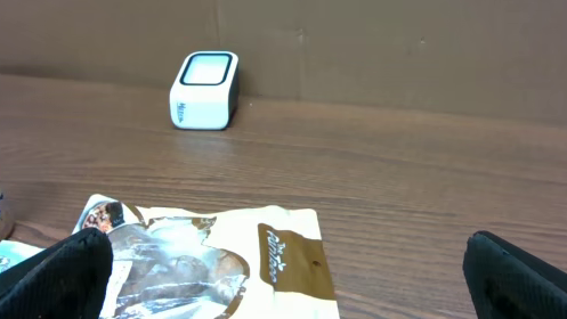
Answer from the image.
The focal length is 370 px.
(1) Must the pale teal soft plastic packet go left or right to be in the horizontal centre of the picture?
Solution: right
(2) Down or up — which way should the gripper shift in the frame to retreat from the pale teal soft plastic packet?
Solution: up
